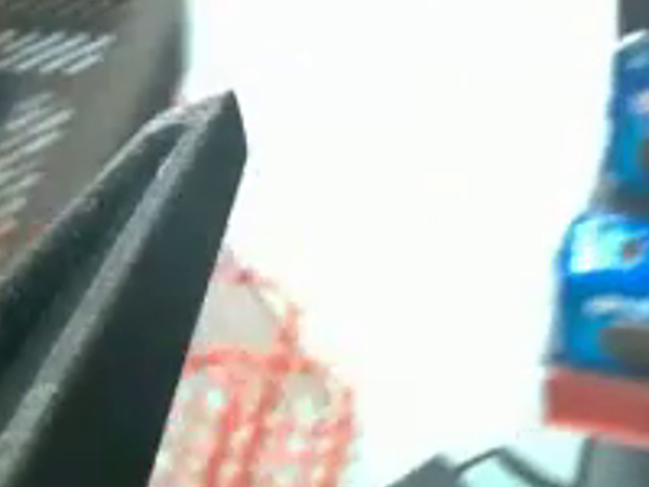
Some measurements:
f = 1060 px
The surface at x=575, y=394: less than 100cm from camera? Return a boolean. True
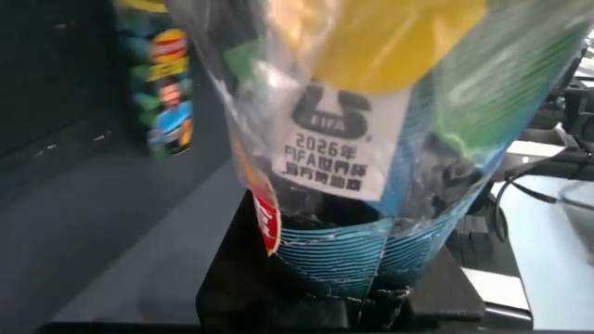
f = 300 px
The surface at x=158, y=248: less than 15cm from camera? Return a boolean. False
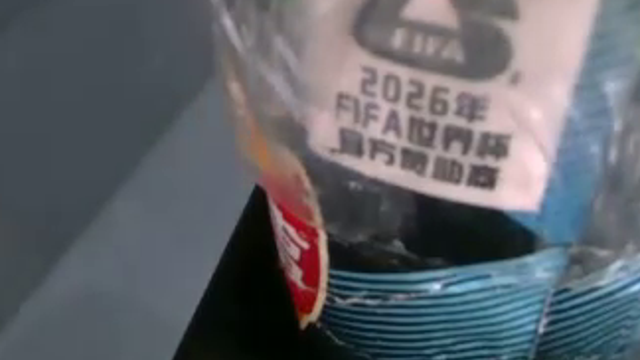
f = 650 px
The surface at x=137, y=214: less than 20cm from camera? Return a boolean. False
